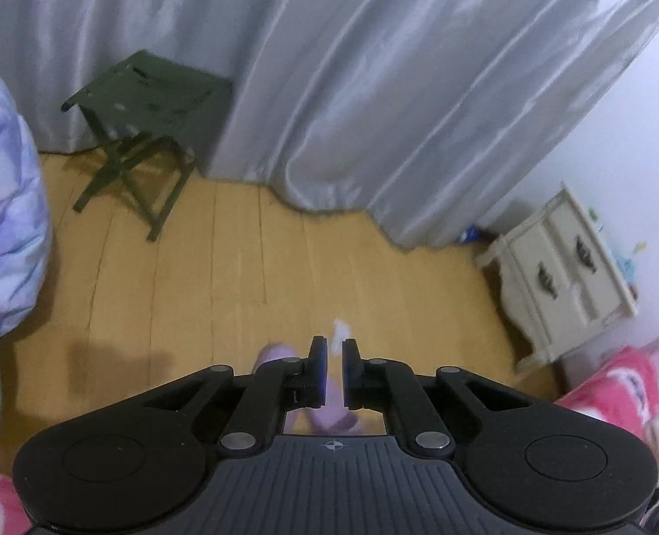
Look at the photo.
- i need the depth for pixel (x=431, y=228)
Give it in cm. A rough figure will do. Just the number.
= 112
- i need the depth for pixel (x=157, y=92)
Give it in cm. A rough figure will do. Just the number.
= 53
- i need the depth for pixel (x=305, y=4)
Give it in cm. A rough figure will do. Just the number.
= 51
